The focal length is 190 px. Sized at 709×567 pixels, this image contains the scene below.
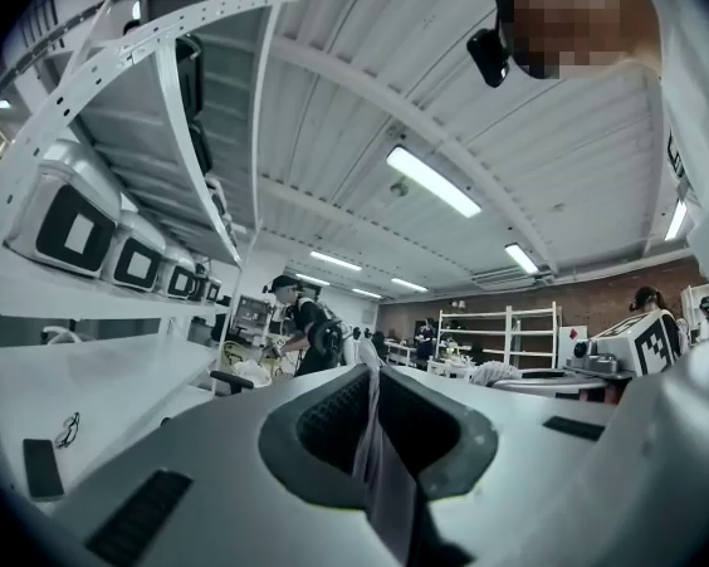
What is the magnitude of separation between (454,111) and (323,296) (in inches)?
180.89

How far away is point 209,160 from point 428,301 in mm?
5317

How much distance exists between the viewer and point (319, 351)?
69.3 cm

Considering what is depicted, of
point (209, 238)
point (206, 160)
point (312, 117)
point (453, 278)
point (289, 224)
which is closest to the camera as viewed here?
point (206, 160)

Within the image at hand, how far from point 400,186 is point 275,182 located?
6.330ft

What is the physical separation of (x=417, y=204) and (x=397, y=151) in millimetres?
1221

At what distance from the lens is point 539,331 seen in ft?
9.390

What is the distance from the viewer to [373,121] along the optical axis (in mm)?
1433

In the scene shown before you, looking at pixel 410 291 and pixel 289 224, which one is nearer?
pixel 289 224

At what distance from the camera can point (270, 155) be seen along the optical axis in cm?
208.8

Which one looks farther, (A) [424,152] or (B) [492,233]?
(B) [492,233]

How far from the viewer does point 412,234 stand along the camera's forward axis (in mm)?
3294

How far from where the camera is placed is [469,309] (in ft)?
14.891

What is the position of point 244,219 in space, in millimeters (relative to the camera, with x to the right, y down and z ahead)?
(-1052, -595, 1629)

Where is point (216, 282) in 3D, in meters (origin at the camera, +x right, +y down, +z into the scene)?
(-1.212, 0.001, 1.496)

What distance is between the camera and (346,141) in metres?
1.735

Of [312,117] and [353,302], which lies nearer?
[312,117]

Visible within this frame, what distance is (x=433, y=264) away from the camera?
408.7 cm

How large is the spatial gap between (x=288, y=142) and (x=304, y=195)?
92.7 centimetres

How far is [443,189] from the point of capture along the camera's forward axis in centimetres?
162.3

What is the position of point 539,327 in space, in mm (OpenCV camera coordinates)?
(3909, 1007, 2963)

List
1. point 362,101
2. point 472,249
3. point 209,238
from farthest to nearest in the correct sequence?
point 472,249 → point 362,101 → point 209,238

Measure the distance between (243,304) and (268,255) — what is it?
5.112 feet
